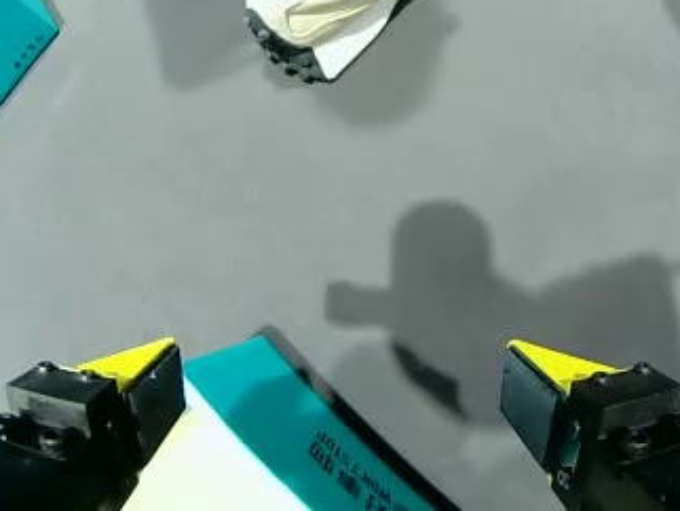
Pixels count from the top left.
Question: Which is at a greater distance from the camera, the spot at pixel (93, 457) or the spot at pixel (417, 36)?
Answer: the spot at pixel (417, 36)

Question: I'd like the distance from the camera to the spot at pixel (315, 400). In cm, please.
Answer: 31.9 cm

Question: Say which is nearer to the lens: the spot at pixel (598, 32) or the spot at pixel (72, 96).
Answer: the spot at pixel (598, 32)

